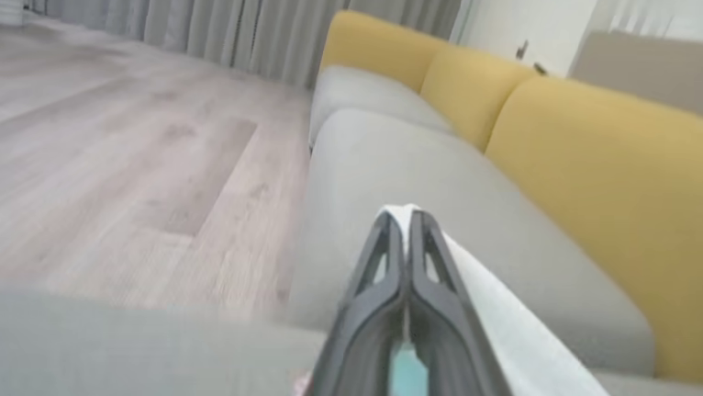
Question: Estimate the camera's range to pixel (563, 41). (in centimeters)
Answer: It's roughly 180.6 cm from the lens.

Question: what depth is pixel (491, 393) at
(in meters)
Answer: It's 0.061 m away.

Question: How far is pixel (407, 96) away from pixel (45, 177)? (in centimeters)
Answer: Just about 148.9 cm.

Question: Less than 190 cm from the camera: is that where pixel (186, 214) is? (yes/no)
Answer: yes

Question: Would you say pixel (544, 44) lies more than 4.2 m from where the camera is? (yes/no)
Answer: no

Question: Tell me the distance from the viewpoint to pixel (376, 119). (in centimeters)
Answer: The camera is 141.9 cm from pixel (376, 119).

